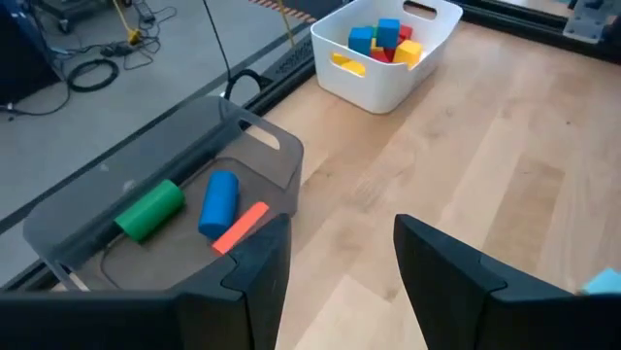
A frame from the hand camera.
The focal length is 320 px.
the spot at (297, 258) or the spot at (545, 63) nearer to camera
The spot at (297, 258) is nearer the lens.
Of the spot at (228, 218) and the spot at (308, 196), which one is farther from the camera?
The spot at (308, 196) is farther.
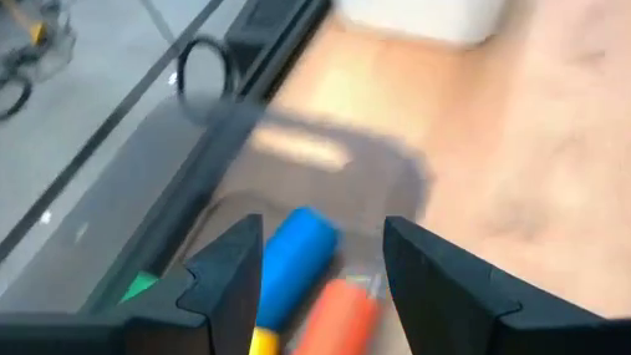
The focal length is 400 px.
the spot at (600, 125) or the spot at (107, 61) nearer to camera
The spot at (600, 125) is nearer the lens.
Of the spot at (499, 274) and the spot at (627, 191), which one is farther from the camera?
The spot at (627, 191) is farther.
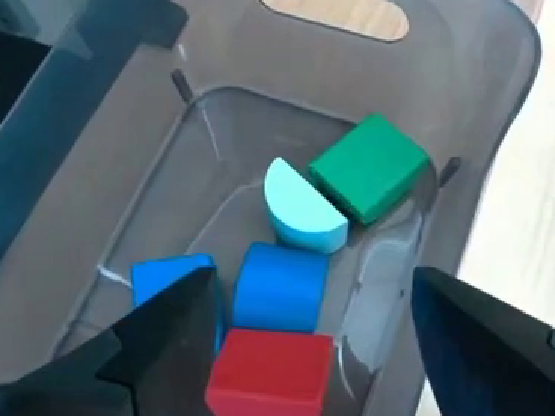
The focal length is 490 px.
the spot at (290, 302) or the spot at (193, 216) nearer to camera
The spot at (290, 302) is nearer the lens.
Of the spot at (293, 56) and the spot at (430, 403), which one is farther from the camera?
The spot at (293, 56) is farther.
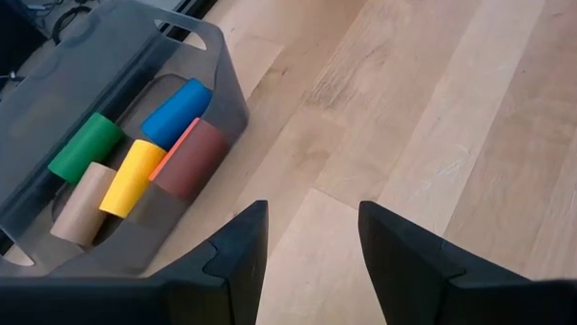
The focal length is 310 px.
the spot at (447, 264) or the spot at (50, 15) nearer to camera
The spot at (447, 264) is nearer the lens.
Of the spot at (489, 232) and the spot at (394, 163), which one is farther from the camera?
The spot at (394, 163) is farther.
